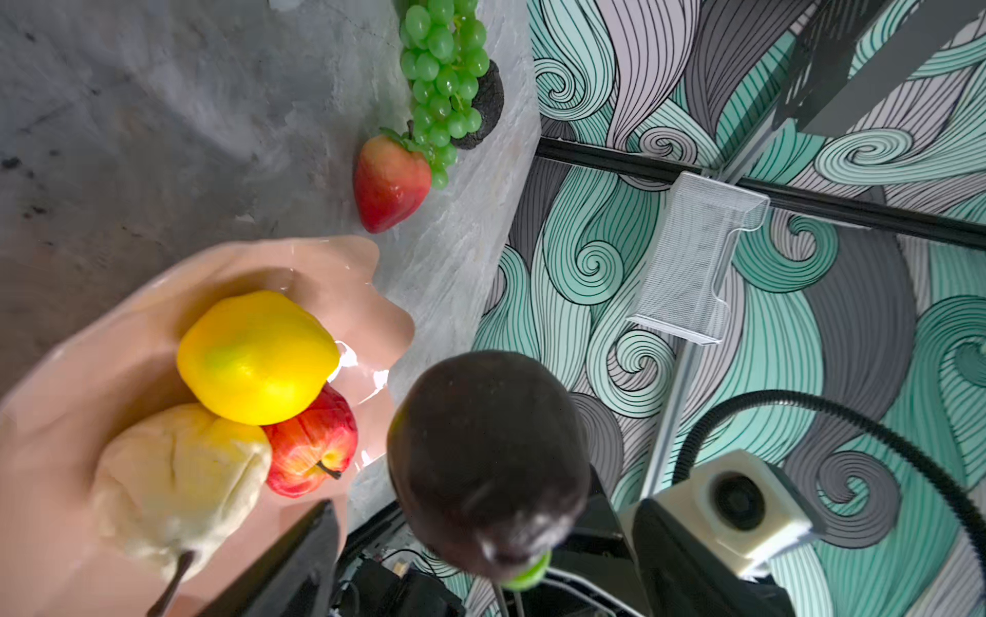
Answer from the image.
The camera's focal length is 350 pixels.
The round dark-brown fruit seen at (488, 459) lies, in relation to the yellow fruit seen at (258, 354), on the right side of it in the image.
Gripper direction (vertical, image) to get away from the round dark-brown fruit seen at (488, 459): down.
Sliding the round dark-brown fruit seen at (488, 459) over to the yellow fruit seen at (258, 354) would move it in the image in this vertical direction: up.
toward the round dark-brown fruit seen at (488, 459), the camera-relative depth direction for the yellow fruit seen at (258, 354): closer
